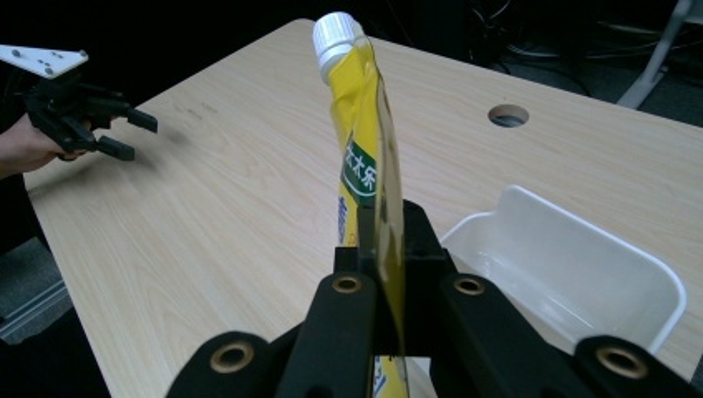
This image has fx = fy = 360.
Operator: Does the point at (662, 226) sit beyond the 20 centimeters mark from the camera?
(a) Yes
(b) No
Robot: a
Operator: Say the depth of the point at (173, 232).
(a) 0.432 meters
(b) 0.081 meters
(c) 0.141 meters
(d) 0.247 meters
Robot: a
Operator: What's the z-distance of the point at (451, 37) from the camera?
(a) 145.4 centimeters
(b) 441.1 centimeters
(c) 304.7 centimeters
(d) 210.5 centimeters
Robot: a
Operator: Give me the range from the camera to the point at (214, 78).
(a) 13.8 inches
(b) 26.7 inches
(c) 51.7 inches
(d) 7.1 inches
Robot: b
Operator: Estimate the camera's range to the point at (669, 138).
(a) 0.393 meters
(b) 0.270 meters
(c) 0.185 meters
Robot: a
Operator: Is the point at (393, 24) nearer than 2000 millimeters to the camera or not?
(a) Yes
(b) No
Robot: a
